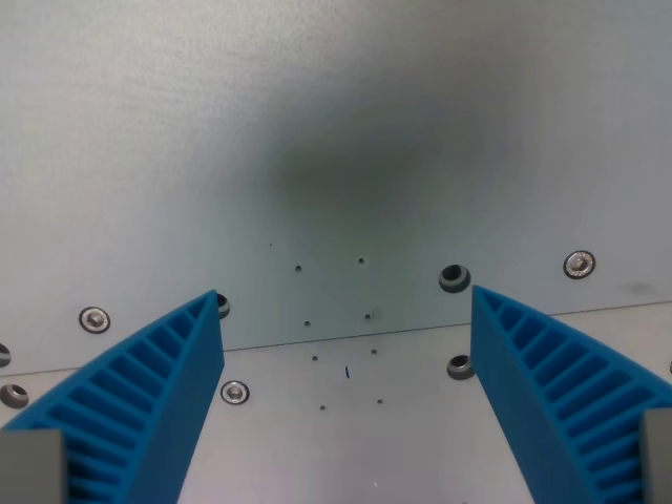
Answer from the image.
I'd like the distance from the camera to the spot at (307, 336). Report lengths in inches.

About 15.2 inches.

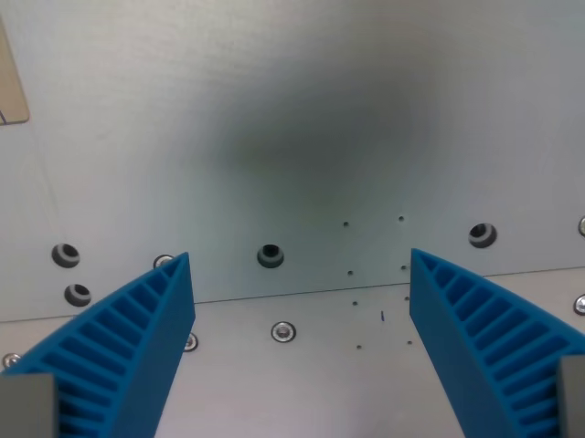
I'd like the distance from the camera to the spot at (74, 61). Report lengths in inches.

About 12.9 inches.

